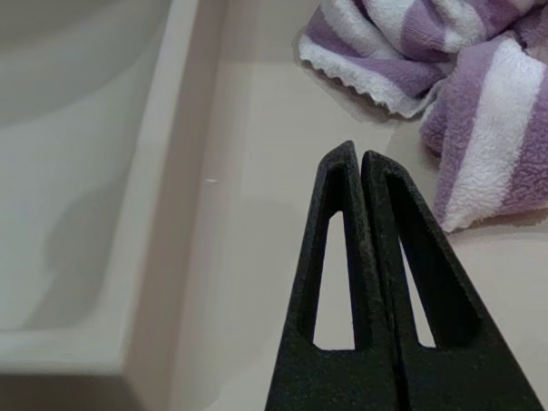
### Who is nearer to the camera, the spot at pixel column 275, row 41 or the spot at pixel column 462, row 161?
spot at pixel column 462, row 161

### Who is nearer to the camera, the spot at pixel column 66, row 374 or the towel at column 492, row 53?
spot at pixel column 66, row 374

### Who is nearer to the camera, the spot at pixel column 255, row 87 or the spot at pixel column 462, row 104?
spot at pixel column 462, row 104

### Camera distance of the spot at pixel column 520, row 1, in inches? Just the number.
11.1

### distance from camera to the spot at pixel column 193, row 406, in inches? Just the number.
9.7

